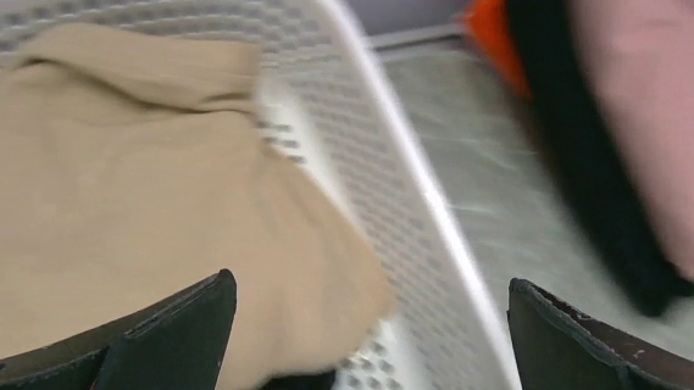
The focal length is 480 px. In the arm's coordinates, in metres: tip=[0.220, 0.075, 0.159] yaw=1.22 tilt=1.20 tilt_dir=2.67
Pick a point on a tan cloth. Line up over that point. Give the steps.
Tan cloth: pixel (142, 185)
Spot straight below the gripper: (323, 318)
Gap right in the image: about -0.088 m
Gap up in the image: about 0.057 m
Image right, in the arm's axes = (cos(yaw), sin(yaw)) = (cos(1.22), sin(1.22)) = (0.344, 0.939)
Image up, in the arm's axes = (-sin(yaw), cos(yaw)) = (-0.939, 0.344)
Move = gap right * image right + gap up * image up = -0.088 * (0.344, 0.939) + 0.057 * (-0.939, 0.344) = (-0.084, -0.063) m
Goal = tip + move = (0.220, 0.075) + (-0.084, -0.063) = (0.136, 0.012) m
Length of the move = sqrt((-0.084)^2 + (-0.063)^2) = 0.105 m
Already lined up (within 0.02 m)? 0.105 >= 0.02, so no
